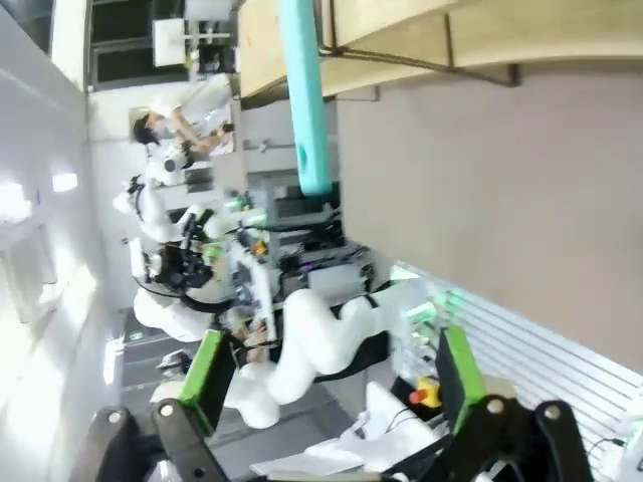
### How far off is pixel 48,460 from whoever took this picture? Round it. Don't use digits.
One hundred fifty-eight centimetres

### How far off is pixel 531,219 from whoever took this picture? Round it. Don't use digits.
Fifty-three centimetres

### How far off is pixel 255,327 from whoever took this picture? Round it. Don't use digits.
Two hundred seventy-eight centimetres

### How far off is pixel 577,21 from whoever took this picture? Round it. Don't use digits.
Twenty-five centimetres

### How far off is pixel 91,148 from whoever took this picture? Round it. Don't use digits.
Five hundred one centimetres

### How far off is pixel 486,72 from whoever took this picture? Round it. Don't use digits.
Fifty-three centimetres

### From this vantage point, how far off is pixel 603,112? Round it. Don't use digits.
Thirty-seven centimetres

